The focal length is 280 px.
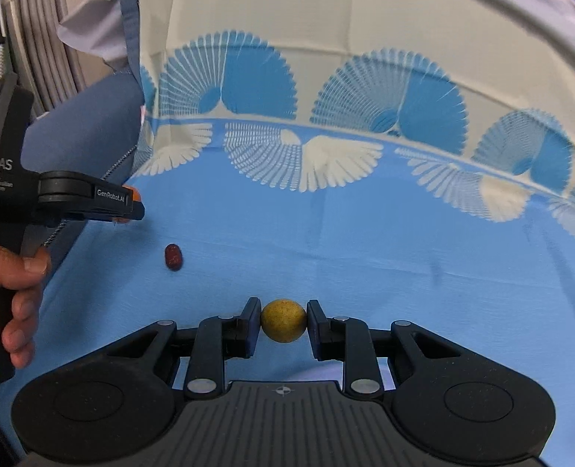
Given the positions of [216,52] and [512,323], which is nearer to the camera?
[512,323]

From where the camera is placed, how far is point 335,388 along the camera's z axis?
0.181ft

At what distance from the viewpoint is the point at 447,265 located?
11.58 inches

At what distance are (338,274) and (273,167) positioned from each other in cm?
21.3

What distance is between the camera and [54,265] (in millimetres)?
296

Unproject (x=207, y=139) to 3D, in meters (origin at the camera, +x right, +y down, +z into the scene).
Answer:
(-0.151, -0.178, 0.488)

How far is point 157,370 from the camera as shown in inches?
2.47

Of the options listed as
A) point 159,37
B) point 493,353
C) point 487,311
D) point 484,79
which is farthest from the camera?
point 159,37

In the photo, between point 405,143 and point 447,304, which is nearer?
point 447,304

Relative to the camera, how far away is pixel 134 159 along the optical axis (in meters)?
0.458

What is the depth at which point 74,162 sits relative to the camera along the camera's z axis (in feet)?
1.050

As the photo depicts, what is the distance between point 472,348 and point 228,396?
28.1 cm

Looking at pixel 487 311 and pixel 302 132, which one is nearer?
pixel 487 311

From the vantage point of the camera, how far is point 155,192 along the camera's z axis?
0.407 meters

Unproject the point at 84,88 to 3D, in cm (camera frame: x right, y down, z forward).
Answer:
(-71.0, -51.7, 67.8)

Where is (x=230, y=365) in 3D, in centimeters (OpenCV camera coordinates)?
(-5.3, 12.3, 23.5)

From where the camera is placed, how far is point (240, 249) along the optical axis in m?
0.327

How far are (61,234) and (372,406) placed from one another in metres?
0.439

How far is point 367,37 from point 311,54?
0.097 metres

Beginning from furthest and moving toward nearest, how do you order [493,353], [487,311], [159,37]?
[159,37] > [487,311] > [493,353]

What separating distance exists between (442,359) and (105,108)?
21.21 inches

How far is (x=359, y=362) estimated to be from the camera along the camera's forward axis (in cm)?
6.9

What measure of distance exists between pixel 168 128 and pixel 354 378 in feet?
1.801
